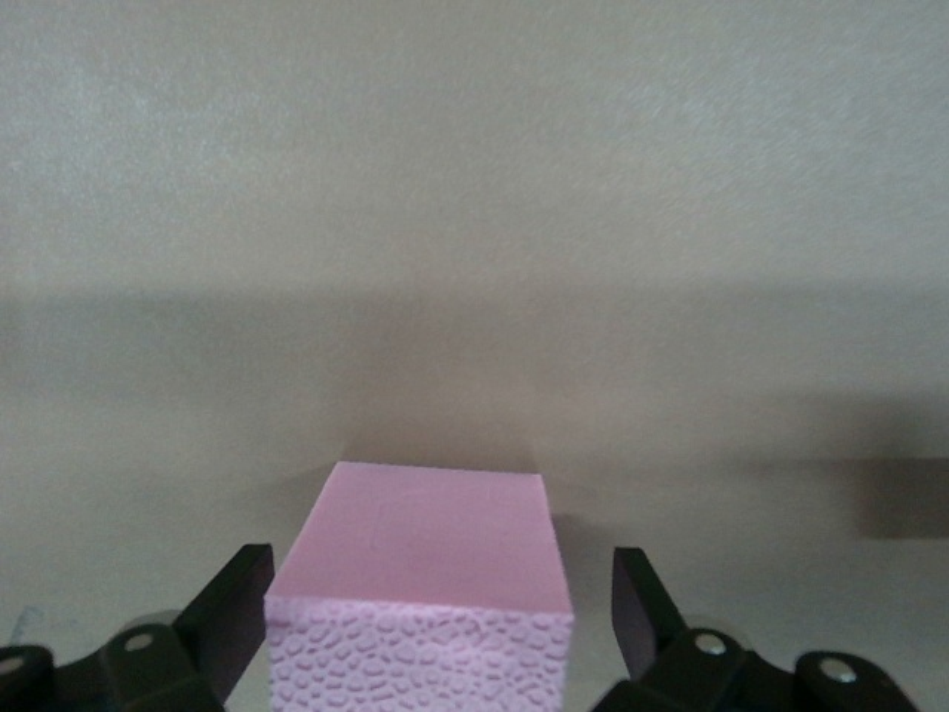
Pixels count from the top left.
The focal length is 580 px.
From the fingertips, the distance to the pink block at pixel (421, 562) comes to 1.9 in.
